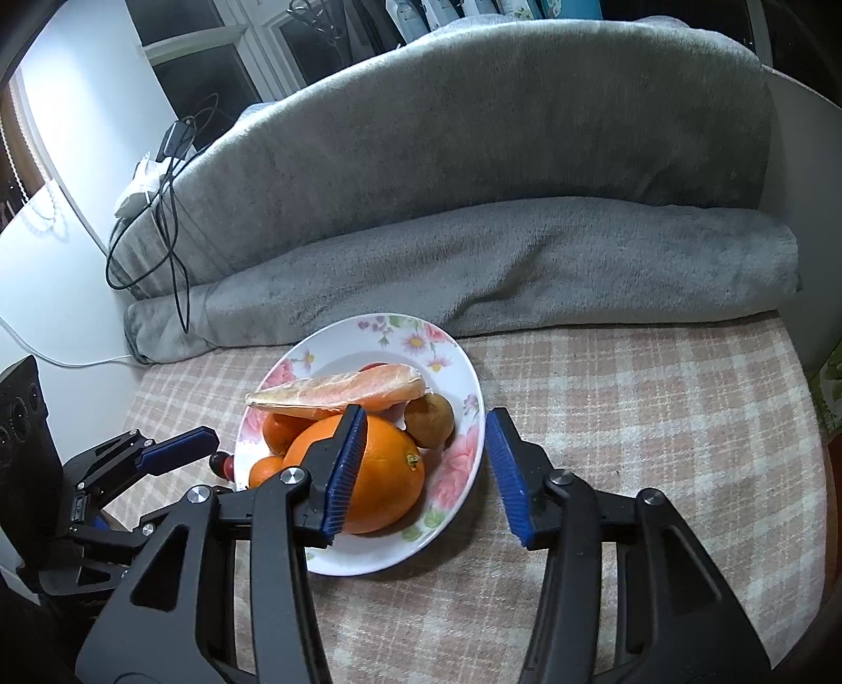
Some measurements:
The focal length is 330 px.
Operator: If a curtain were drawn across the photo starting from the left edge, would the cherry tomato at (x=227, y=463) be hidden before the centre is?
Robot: yes
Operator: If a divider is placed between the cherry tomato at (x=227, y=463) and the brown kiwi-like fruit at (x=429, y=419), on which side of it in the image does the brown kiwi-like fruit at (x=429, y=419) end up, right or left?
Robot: right
